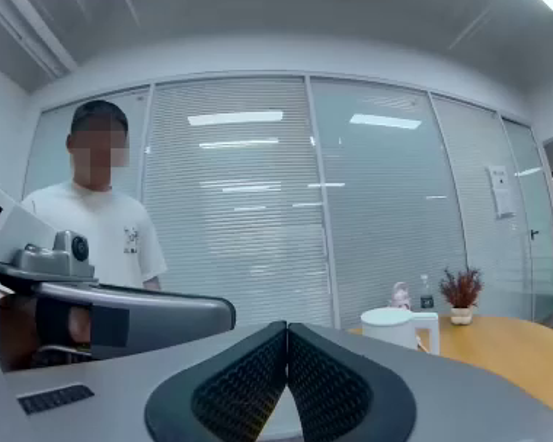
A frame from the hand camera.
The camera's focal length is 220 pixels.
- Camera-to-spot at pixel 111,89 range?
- 1182mm.
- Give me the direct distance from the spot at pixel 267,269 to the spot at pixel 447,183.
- 1396mm.
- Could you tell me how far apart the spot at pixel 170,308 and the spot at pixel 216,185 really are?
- 1137mm.
